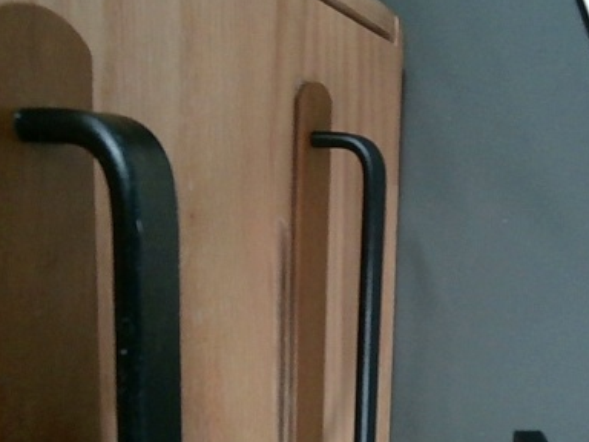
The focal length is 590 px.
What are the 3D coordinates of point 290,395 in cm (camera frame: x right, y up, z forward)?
(-0.1, -7.8, 26.6)

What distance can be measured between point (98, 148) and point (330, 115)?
0.556ft

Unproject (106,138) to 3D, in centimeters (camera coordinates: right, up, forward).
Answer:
(-3.8, 1.7, 12.7)

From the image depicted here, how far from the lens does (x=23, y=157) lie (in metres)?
0.139

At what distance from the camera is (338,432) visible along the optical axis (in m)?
0.317

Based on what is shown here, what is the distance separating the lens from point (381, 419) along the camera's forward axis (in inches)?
15.22

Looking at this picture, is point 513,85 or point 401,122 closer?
point 513,85

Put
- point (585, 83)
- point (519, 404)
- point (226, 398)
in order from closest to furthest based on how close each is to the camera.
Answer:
point (226, 398), point (585, 83), point (519, 404)

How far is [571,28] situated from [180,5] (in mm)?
243

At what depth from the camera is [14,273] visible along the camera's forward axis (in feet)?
0.451

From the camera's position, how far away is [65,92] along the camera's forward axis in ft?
0.487

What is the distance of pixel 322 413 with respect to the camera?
291 mm

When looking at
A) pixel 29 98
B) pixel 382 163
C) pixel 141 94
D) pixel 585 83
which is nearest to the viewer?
pixel 29 98

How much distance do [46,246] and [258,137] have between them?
0.348 ft

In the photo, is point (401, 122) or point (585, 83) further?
point (401, 122)

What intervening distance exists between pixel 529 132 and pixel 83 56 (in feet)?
0.895

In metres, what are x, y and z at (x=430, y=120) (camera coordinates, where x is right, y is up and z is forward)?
(0.088, 0.065, 0.375)

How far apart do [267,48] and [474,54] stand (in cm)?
17.5

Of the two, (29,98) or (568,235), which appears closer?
(29,98)

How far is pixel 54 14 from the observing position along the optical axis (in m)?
0.146

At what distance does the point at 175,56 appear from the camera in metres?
0.189

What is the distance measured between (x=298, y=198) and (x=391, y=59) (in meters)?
0.141

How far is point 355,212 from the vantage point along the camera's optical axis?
0.315 metres
